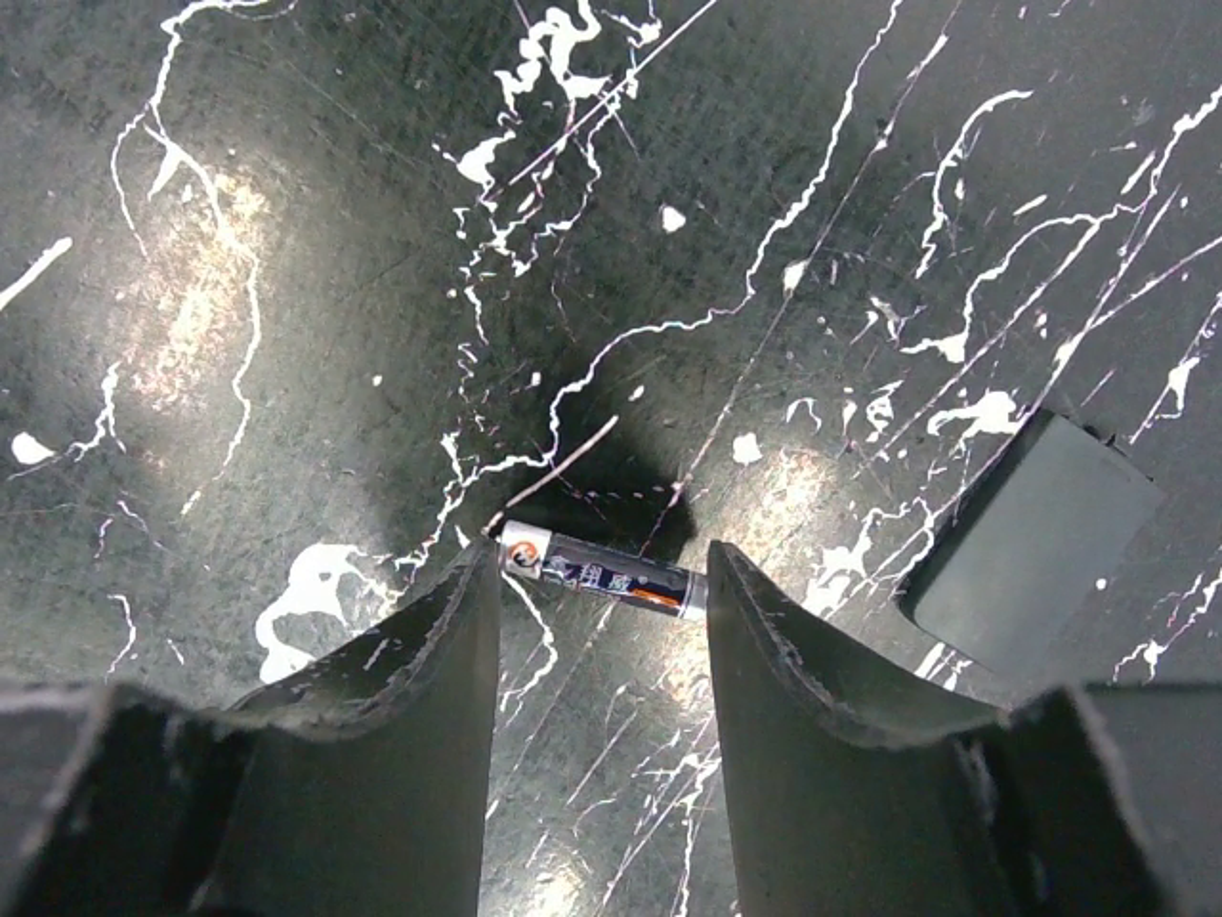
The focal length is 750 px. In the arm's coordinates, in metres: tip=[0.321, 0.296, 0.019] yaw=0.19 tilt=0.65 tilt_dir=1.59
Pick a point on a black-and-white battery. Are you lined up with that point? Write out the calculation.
Black-and-white battery: at (545, 554)
Going straight down, the gripper lands at: (607, 556)
Error right in the picture: about -0.012 m
Error up in the picture: about 0.001 m
Picture right, in the arm's axes = (cos(yaw), sin(yaw)) = (cos(0.19), sin(0.19)) = (0.982, 0.189)
Picture up, in the arm's axes = (-sin(yaw), cos(yaw)) = (-0.189, 0.982)
Move = error right * picture right + error up * picture up = -0.012 * (0.982, 0.189) + 0.001 * (-0.189, 0.982) = (-0.012, -0.001) m
New position = tip + move = (0.321, 0.296) + (-0.012, -0.001) = (0.309, 0.295) m
Distance to move = sqrt((-0.012)^2 + (-0.001)^2) = 0.012 m
Lined up (within 0.02 m)? 0.012 < 0.02, so yes
